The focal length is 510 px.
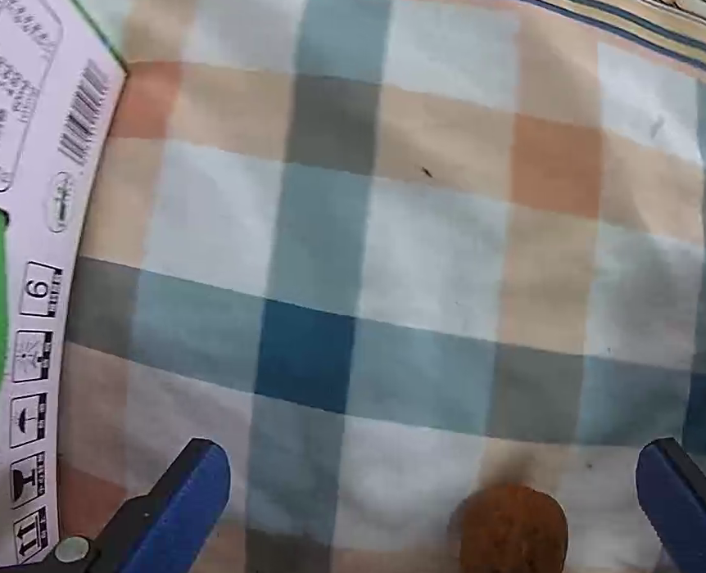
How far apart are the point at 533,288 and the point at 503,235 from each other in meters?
0.021

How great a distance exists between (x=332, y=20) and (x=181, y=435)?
0.523 feet

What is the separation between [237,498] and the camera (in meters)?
0.160

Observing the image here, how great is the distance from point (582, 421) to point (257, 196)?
13.8cm

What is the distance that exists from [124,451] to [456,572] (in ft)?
0.416

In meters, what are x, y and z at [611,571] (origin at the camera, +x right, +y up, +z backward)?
(0.096, -0.112, -0.153)

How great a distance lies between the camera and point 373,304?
16.4 cm

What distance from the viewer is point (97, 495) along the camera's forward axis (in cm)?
16.1

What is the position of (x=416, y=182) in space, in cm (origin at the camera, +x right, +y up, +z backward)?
(2.1, 3.5, -16.6)

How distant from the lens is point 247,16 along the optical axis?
17.3cm

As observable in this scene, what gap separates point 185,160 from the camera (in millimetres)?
170

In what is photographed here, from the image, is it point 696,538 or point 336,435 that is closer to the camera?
point 696,538

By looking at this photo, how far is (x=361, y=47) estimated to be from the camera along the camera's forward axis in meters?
0.170

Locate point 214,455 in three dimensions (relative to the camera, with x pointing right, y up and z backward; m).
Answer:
(-0.034, -0.039, -0.111)

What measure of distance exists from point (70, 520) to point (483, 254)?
0.187 m

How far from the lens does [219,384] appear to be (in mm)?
164

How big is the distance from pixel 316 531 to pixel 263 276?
0.089m

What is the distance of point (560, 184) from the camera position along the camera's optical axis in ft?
0.533

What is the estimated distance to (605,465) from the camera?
156 millimetres

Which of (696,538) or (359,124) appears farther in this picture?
(359,124)

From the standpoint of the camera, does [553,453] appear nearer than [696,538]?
No
